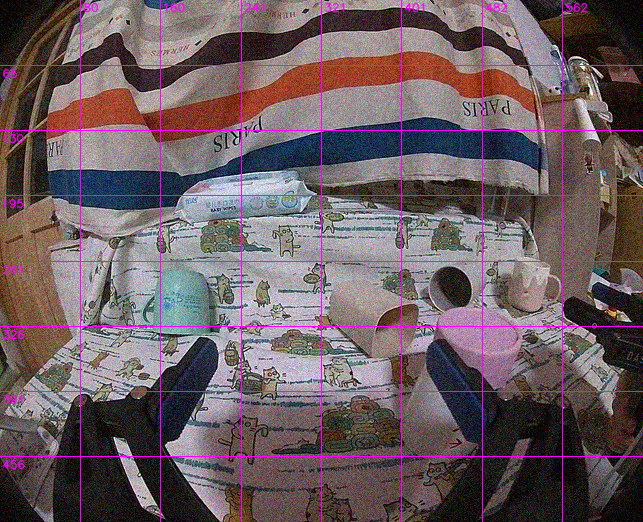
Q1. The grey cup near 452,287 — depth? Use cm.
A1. Roughly 41.6 cm.

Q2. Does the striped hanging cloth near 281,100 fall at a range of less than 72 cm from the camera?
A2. yep

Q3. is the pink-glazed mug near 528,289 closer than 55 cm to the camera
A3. yep

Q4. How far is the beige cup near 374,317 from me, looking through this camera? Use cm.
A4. The camera is 25.4 cm from the beige cup near 374,317.

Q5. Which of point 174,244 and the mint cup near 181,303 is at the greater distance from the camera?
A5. I think point 174,244.

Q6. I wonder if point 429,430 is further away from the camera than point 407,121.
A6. nope

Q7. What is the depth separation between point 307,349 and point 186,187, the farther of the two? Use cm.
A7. Point 186,187 is 10.3 cm farther back.

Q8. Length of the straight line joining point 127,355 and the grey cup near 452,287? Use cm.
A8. Close to 54.6 cm.

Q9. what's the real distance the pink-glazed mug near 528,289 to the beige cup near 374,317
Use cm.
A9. That's roughly 34.2 cm.

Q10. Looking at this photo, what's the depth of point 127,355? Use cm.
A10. Approximately 24.7 cm.

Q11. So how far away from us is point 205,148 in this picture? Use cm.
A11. 38.3 cm or so.

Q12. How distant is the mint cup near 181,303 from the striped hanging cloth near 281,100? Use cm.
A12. Looks like 37.4 cm.

